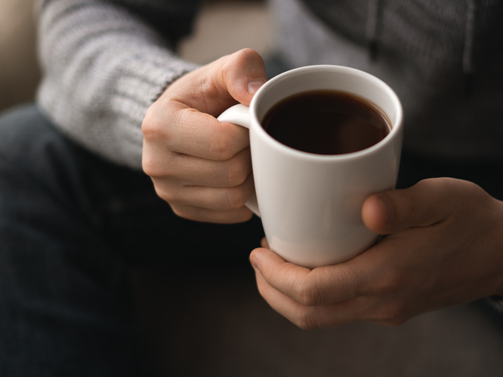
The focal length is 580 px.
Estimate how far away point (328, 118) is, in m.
0.34
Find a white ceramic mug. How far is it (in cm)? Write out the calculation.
Location: (314, 180)
Endpoints: (311, 267), (326, 65)
Apparent size = √((326 - 311)² + (267 - 65)²) = 203 px
Real size ≈ 11.5 cm
Distance from the camera = focal length · real size / apparent size = 580 · 11.5 / 203 = 32.9 cm
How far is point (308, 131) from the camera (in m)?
0.33
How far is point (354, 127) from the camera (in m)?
0.34
